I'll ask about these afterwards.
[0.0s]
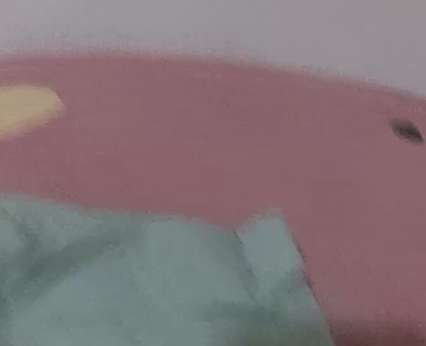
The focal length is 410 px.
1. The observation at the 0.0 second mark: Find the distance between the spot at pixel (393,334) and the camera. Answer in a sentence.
The camera is 16.1cm from the spot at pixel (393,334).
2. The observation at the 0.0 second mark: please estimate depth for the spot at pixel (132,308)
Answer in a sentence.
The depth is 14.9cm.
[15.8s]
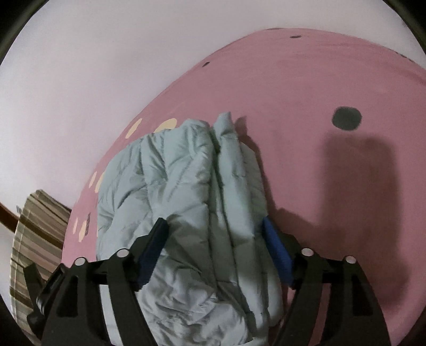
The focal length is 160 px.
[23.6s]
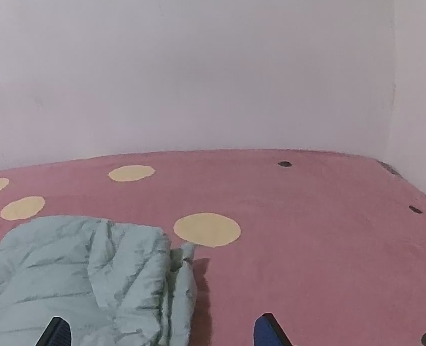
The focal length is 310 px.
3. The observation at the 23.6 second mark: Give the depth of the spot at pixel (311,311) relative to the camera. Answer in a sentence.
That's 34.1cm.
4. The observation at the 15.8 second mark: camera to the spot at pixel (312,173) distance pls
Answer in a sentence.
The camera is 13.9cm from the spot at pixel (312,173).
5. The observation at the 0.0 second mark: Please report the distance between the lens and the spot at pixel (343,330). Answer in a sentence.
It's 16.0cm away.
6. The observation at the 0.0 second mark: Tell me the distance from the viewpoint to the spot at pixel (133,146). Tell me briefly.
26.5cm, roughly.
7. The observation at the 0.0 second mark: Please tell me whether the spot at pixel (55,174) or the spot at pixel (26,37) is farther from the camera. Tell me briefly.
The spot at pixel (26,37), by depth.
